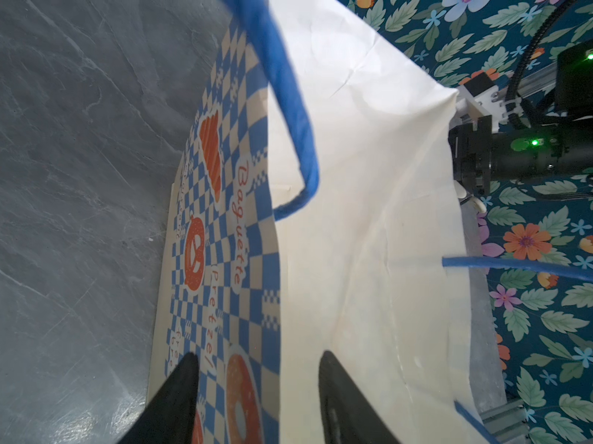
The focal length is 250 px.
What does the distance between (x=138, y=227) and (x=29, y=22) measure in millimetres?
273

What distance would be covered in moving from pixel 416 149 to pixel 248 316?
0.16 meters

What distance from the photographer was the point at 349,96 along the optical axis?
17.0 cm

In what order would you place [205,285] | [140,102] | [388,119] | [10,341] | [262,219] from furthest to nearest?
1. [140,102]
2. [10,341]
3. [388,119]
4. [205,285]
5. [262,219]

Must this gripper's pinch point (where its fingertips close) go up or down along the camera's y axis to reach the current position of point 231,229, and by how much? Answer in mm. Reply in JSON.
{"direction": "up", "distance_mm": 49}

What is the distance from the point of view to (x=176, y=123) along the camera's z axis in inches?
13.53

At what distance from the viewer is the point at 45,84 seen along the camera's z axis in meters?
0.26

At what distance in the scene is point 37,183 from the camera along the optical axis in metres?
0.24

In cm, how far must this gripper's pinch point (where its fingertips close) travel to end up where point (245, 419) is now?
1.8

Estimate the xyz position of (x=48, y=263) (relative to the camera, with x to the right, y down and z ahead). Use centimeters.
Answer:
(-27.5, 4.3, 23.8)

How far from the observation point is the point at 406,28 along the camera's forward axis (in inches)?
22.14

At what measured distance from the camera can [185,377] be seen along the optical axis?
0.07 m

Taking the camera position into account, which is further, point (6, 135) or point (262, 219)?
point (6, 135)

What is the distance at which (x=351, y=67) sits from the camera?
0.15 metres

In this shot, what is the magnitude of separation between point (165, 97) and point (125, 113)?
0.197ft

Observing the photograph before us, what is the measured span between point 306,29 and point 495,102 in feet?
1.16

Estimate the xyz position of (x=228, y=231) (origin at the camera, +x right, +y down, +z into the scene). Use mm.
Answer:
(-34, 4, 116)

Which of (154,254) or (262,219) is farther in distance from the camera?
(154,254)

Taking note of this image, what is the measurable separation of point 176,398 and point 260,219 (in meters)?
0.06

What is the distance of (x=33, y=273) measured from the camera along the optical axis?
0.23 meters

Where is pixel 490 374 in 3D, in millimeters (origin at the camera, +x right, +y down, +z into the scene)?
(451, 337, 656)

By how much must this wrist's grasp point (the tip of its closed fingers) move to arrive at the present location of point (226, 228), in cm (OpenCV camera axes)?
(-2.0, -4.9, 2.4)

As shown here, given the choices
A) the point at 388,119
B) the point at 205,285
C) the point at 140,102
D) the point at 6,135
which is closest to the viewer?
the point at 205,285

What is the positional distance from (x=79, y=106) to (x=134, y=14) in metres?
0.16

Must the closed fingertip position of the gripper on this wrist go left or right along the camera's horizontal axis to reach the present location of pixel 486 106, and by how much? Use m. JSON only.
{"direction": "right", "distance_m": 0.263}

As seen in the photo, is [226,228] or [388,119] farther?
[388,119]

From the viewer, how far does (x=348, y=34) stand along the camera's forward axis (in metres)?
0.13
